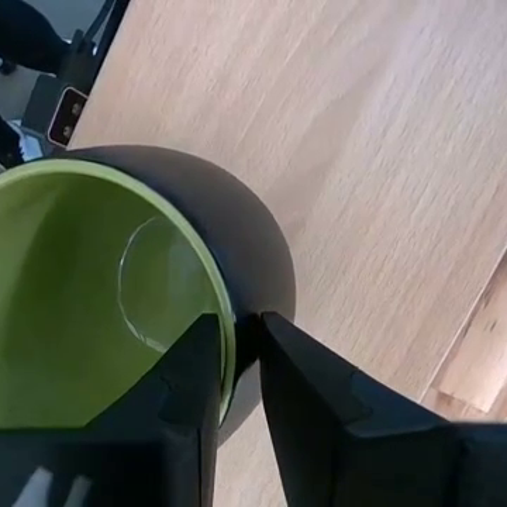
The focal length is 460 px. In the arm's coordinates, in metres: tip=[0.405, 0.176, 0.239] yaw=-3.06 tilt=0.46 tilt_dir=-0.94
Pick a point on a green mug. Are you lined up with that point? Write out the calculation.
Green mug: at (114, 241)
Spot straight below the gripper: (245, 332)
Gap right in the picture ≈ -0.053 m
Gap up in the picture ≈ 0.024 m
Picture right, in the arm's axes = (cos(yaw), sin(yaw)) = (cos(-3.06), sin(-3.06)) = (-0.997, -0.082)
Picture up, in the arm's axes = (-sin(yaw), cos(yaw)) = (0.082, -0.997)
Move = gap right × picture right + gap up × picture up = -0.053 × (-0.997, -0.082) + 0.024 × (0.082, -0.997) = (0.055, -0.020) m
Goal = tip + move = (0.405, 0.176) + (0.055, -0.020) = (0.460, 0.156) m
Length of the move = √(0.055² + (-0.020)²) = 0.059 m
Lined up (within 0.02 m)? 0.059 ≥ 0.02, so no
